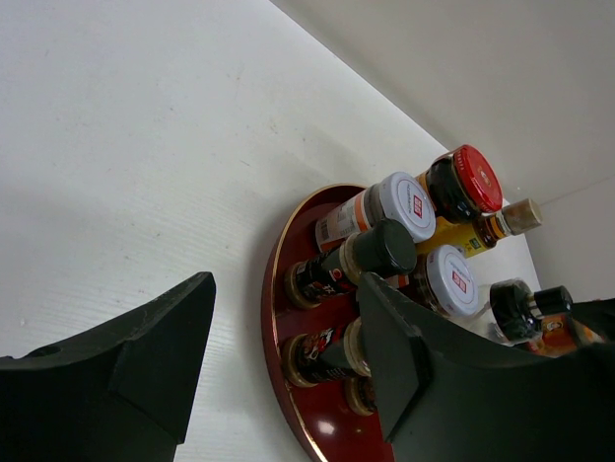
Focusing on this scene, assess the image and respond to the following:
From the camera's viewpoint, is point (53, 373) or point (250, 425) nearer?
point (53, 373)

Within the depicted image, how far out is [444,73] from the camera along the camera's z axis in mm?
619

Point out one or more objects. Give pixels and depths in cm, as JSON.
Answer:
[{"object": "red-capped jar", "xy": [467, 178], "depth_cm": 32.1}, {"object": "tray", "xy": [324, 422], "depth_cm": 29.3}, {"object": "white lids", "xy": [408, 203], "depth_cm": 31.2}]

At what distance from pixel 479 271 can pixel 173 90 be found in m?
0.50

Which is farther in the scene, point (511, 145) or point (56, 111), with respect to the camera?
point (511, 145)

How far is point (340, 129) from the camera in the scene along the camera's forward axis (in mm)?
483

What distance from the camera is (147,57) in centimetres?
31.8

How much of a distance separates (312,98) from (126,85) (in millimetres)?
232

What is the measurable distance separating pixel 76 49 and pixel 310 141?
0.23 metres

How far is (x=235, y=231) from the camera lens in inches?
12.19

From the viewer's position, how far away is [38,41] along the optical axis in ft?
0.85

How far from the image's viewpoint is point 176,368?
0.10 metres

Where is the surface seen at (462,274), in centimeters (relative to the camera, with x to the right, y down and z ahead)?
(13.1, 3.7, 32.7)

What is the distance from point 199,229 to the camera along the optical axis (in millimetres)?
288

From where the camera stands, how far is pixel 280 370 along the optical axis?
10.28 inches

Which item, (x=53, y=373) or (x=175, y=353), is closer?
(x=53, y=373)

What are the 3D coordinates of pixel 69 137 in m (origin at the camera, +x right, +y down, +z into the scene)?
(-0.156, -0.061, 0.247)

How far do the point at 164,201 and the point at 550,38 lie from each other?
0.59m
